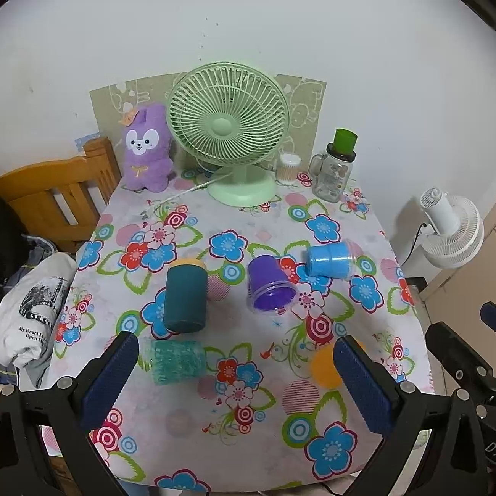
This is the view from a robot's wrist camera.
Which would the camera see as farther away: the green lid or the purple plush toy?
purple plush toy

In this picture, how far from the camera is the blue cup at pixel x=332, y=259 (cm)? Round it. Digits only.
38

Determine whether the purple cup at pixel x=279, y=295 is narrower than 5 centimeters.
no

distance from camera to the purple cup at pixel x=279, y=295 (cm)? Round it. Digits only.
38

